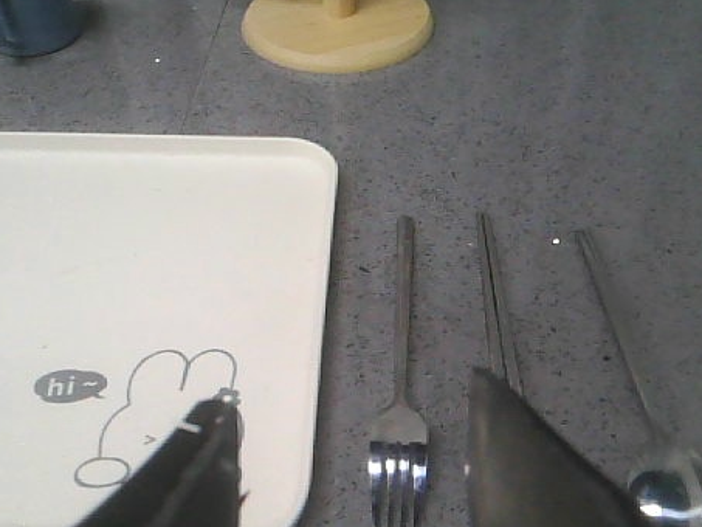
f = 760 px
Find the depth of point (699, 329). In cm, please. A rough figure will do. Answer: 37 cm
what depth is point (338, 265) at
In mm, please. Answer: 400 mm
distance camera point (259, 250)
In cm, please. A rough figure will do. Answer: 41 cm
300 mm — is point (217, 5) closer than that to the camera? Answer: no
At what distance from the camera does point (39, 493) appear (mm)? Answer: 306 mm
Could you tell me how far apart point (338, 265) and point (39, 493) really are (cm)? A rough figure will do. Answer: 17 cm
